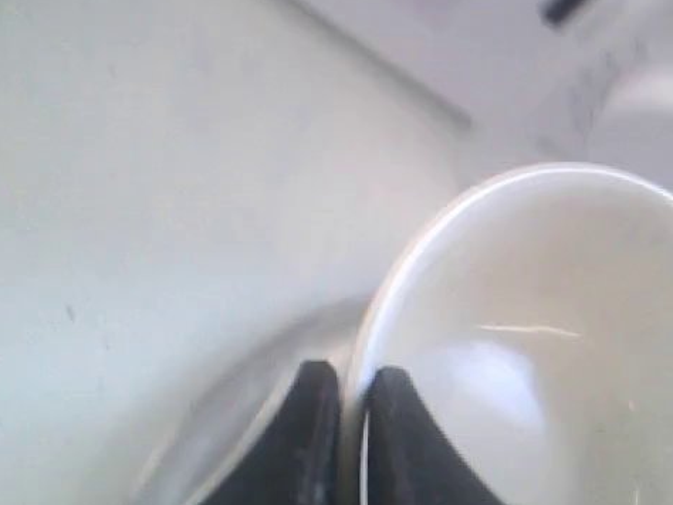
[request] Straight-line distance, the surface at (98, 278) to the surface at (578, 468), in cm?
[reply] 17.1 cm
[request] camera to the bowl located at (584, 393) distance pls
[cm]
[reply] 17.7 cm
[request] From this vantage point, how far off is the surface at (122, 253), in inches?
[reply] 10.2 in
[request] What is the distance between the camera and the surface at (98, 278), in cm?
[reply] 25.4 cm
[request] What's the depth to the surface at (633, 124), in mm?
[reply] 208 mm
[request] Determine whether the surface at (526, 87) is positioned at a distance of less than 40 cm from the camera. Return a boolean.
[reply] True
